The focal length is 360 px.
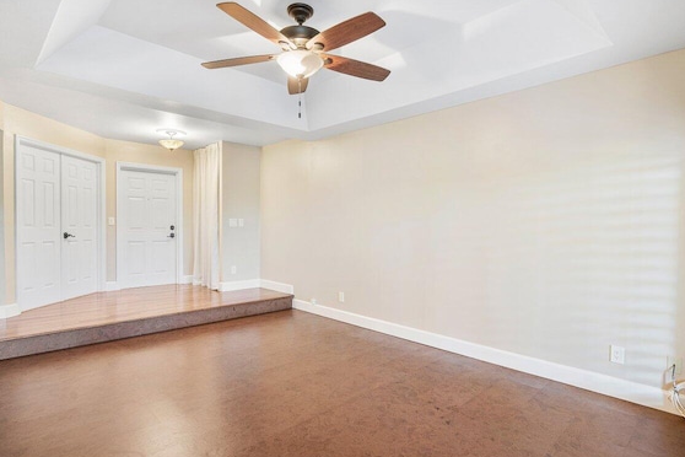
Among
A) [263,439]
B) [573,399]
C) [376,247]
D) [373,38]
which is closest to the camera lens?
[263,439]

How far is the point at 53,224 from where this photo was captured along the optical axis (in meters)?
4.81

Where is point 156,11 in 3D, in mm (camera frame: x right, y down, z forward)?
(-1376, -1600, 2717)

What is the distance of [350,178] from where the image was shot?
4642 mm

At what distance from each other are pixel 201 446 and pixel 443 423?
1.48 meters

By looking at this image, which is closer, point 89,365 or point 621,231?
point 621,231

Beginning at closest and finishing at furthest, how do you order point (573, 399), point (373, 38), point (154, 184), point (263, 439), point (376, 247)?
point (263, 439) → point (573, 399) → point (373, 38) → point (376, 247) → point (154, 184)

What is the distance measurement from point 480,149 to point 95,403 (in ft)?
12.3

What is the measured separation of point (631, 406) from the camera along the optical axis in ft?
8.32

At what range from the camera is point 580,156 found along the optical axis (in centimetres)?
285

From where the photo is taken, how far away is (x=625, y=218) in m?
2.65

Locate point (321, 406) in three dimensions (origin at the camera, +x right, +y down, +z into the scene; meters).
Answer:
(-0.15, 1.25, 2.52)

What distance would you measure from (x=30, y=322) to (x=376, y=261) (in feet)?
12.5

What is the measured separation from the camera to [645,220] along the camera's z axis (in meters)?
2.57

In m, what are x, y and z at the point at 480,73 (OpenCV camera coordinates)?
(1.12, -1.26, 2.97)

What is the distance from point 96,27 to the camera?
9.48 ft

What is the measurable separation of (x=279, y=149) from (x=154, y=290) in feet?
9.85

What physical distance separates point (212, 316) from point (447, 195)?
10.7 feet

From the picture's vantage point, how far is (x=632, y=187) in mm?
2623

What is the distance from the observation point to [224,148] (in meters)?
5.74

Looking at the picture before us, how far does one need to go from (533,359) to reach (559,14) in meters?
2.65

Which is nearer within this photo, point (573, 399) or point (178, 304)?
point (573, 399)

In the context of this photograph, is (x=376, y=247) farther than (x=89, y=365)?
Yes
